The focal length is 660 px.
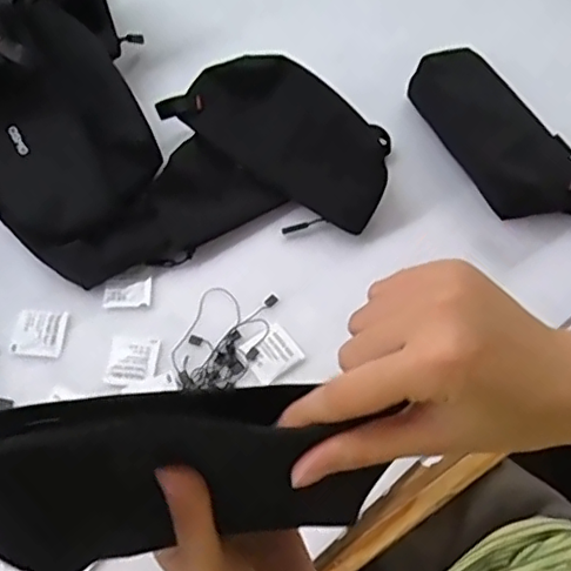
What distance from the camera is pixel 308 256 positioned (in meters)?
0.564

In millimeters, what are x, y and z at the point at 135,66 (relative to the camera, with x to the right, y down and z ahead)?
(-153, -224, 675)

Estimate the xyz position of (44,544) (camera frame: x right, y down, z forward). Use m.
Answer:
(-0.095, 0.102, 0.259)

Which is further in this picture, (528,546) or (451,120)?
(451,120)

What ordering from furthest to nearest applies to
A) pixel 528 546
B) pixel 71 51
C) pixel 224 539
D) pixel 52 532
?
pixel 71 51, pixel 528 546, pixel 224 539, pixel 52 532

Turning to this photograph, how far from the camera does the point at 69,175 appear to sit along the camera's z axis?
55.3cm

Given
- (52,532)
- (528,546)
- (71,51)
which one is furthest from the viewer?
(71,51)

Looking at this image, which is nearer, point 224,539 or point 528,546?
point 224,539

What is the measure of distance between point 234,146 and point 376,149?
125mm

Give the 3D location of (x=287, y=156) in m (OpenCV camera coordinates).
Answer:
(0.002, -0.112, 0.572)

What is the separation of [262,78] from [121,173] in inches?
5.74

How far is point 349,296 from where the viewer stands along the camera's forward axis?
21.65 inches

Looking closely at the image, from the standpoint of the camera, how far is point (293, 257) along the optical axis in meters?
0.564

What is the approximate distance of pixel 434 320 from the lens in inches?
9.61

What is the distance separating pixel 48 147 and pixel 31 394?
0.205m

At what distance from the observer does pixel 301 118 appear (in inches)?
22.23

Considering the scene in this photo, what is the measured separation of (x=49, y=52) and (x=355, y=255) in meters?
0.312

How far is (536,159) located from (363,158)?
0.148 m

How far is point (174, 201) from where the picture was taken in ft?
1.858

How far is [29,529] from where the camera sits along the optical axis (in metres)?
0.254

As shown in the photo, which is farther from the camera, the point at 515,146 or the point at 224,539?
the point at 515,146

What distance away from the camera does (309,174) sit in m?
0.567

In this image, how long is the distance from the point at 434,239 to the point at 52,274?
0.327 meters
